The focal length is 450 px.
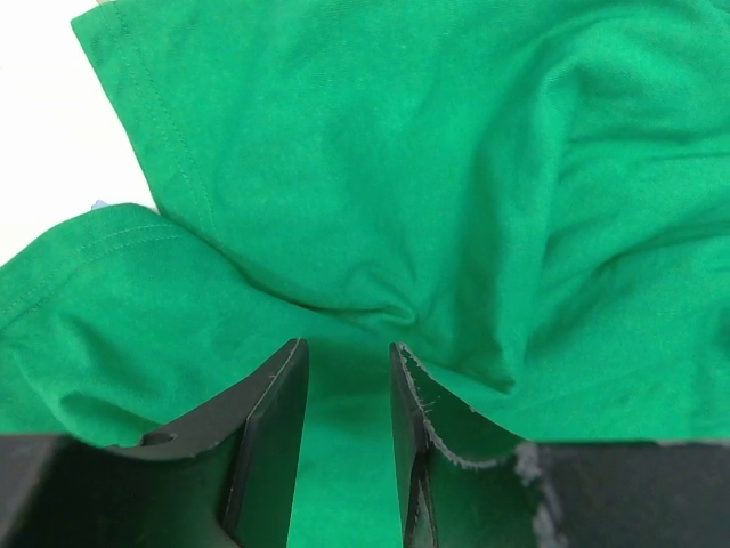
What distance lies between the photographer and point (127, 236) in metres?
0.187

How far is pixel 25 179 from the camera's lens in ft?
0.619

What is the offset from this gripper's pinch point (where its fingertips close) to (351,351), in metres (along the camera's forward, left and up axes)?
(0.045, 0.001, -0.007)

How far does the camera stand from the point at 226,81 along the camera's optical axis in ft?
0.595

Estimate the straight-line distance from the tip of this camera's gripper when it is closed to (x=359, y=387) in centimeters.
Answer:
5.2

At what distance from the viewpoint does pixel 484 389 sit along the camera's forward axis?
0.190 metres

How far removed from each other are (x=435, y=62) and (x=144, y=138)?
0.411 feet

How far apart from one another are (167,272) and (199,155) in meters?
0.051

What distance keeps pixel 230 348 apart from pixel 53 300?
7.8 centimetres

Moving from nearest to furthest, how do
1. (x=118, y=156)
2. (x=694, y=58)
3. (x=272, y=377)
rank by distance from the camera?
1. (x=272, y=377)
2. (x=694, y=58)
3. (x=118, y=156)

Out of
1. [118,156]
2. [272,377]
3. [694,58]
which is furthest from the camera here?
[118,156]

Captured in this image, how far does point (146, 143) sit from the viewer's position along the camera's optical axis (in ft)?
0.611

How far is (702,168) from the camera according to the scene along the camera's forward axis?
179 mm

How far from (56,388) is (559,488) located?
0.715 ft

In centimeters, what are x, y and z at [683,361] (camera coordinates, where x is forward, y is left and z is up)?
(19.2, -13.6, -3.6)

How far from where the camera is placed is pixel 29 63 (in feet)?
0.603

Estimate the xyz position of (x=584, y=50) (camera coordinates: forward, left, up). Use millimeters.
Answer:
(163, -78, 84)

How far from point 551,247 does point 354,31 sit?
0.119 m

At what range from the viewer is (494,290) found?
180mm

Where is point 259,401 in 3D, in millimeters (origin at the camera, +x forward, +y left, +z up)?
(92, 23, -26)

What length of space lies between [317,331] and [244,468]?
4.81 inches

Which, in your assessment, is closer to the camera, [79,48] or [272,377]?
[272,377]

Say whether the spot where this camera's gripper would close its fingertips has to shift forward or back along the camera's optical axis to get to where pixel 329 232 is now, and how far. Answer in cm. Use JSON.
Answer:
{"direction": "forward", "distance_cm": 3.7}

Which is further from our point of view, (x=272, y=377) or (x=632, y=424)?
(x=632, y=424)

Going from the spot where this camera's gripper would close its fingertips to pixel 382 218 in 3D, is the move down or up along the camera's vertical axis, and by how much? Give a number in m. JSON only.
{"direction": "up", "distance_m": 0.049}

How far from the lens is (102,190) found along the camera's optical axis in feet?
0.622

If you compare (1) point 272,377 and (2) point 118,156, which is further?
(2) point 118,156
